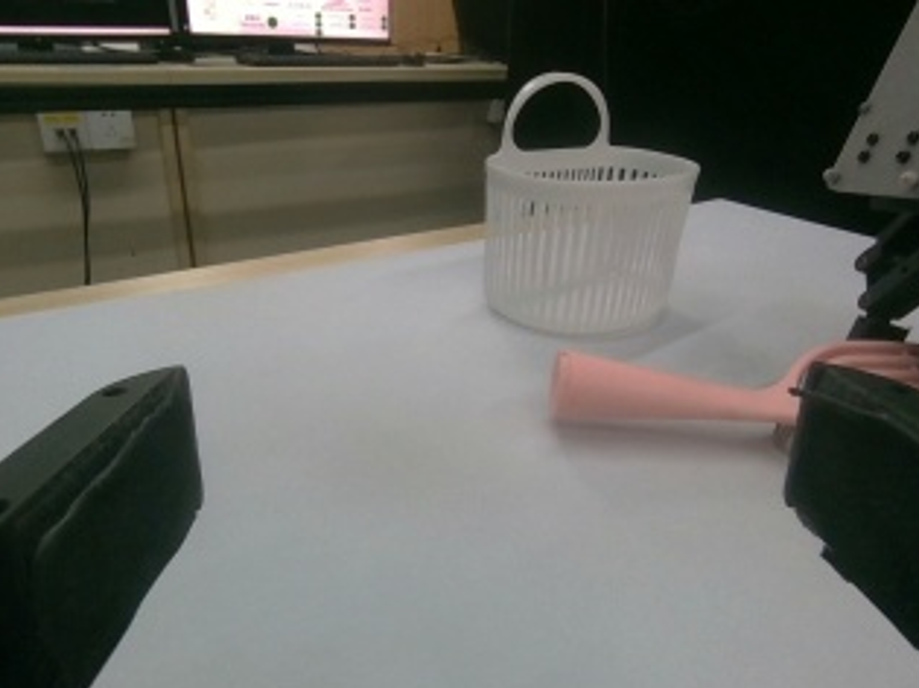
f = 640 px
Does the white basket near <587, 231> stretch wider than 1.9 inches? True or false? true
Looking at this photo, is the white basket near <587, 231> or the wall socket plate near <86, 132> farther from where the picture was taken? the wall socket plate
